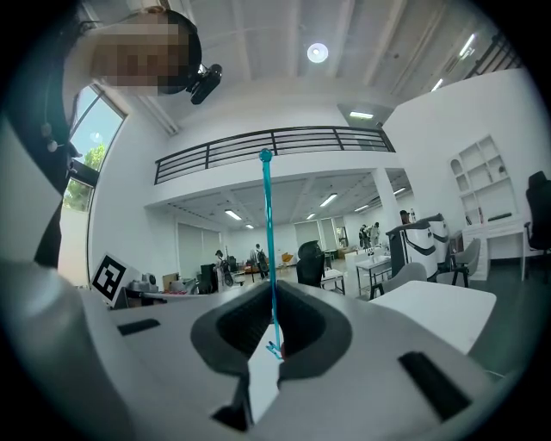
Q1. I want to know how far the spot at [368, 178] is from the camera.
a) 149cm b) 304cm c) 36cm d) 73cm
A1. b) 304cm

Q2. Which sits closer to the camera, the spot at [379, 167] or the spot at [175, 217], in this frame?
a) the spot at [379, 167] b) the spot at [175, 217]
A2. a) the spot at [379, 167]

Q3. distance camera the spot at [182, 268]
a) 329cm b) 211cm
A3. a) 329cm

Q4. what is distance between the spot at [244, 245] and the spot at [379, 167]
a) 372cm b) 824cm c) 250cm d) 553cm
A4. d) 553cm

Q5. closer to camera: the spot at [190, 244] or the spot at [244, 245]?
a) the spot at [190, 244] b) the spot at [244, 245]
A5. a) the spot at [190, 244]

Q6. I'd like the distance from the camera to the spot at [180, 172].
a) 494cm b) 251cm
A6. b) 251cm

